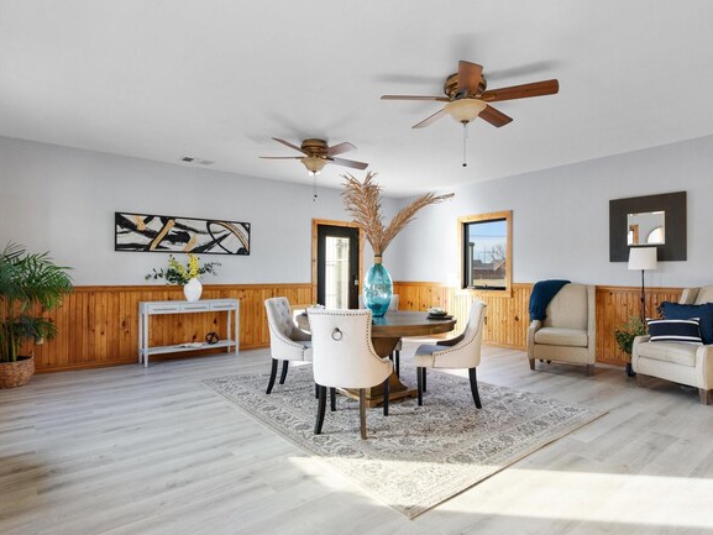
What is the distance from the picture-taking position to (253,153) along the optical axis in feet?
16.9

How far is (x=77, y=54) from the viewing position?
2.82 metres

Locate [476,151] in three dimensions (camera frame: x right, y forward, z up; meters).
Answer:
(1.41, 4.89, 1.37)

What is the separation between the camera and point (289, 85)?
128 inches

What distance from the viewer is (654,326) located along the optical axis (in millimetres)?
4054

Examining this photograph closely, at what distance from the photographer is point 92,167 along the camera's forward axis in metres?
5.19

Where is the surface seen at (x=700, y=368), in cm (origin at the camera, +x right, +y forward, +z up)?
(294, 354, -87)

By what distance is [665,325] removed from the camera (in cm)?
397

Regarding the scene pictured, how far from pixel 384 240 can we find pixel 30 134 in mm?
4009

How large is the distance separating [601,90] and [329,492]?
11.1 feet

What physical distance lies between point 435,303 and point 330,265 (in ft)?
6.52

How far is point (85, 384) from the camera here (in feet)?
14.5

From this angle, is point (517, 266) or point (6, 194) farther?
point (517, 266)

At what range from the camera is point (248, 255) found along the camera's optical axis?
6394mm

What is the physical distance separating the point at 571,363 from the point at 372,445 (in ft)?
10.6

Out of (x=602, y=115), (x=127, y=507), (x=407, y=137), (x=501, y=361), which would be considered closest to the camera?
(x=127, y=507)

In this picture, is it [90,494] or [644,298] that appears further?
[644,298]

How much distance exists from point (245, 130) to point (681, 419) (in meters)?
4.58

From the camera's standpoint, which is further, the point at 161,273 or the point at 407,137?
the point at 161,273

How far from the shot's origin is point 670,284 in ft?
15.2

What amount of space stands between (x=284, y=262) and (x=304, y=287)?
53 centimetres

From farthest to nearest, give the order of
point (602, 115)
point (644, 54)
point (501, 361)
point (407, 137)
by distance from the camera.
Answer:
point (501, 361) → point (407, 137) → point (602, 115) → point (644, 54)

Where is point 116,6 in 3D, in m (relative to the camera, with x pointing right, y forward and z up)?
(-1.29, 2.29, 1.41)
